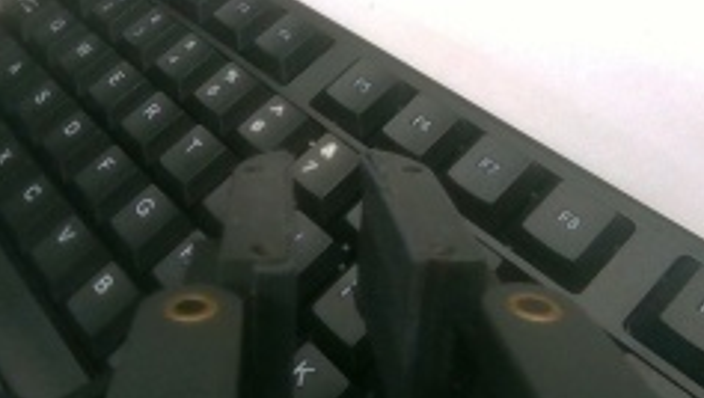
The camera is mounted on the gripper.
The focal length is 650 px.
What distance separates the surface at (x=304, y=363) from the keys near (x=132, y=135)? No need to be exact. Write numbers in words. -> Seventy-seven millimetres
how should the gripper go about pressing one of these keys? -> close the jaws and push straight down gently on the middle of the key so it doesn't hit the ones beside it.
Please report the distance between the lens and the surface at (x=150, y=221). No need to be exact. Write numbers in words. -> One hundred forty-eight millimetres
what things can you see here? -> a black keyboard, dark gripper jaws, a white surface
How much further from the lens than the surface at (x=212, y=366) is the keys near (x=132, y=135)? No need to be exact. Write numbers in words. -> One hundred millimetres
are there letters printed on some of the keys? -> yes, some of the keys have pale letters on them, like g and k.
